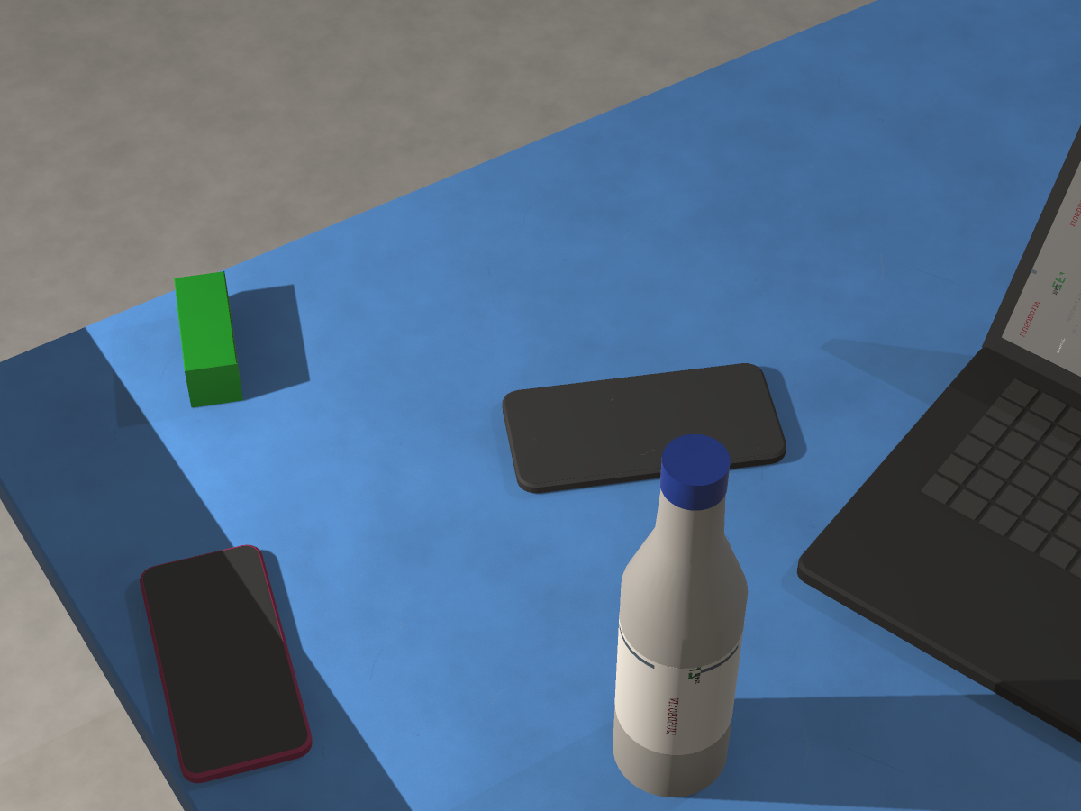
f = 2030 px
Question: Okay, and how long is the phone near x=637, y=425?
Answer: 0.16 meters or so.

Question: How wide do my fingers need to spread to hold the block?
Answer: roughly 0.03 meters

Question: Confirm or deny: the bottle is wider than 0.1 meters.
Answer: no

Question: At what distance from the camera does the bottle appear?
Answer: About 0.94 meters from the camera.

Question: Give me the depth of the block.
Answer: It's about 1.21 meters away.

